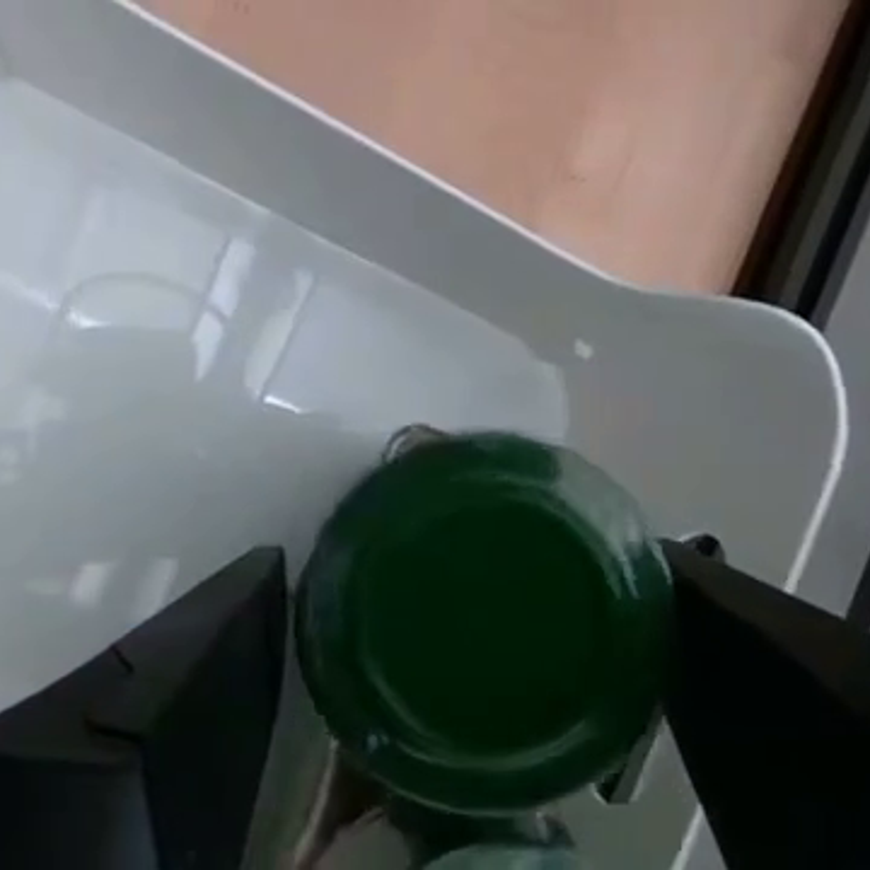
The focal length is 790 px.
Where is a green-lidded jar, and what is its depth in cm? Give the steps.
Pixel: (486, 590)
Edges: (483, 433), (483, 813)
Span in pixels = 813 - 433 = 380 px
True span ≈ 4.3 cm
Distance = focal length × true span / span in pixels = 790 × 4.3 / 380 = 8.9 cm
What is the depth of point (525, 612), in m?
0.087
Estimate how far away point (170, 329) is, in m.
0.182
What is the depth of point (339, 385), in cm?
19.5
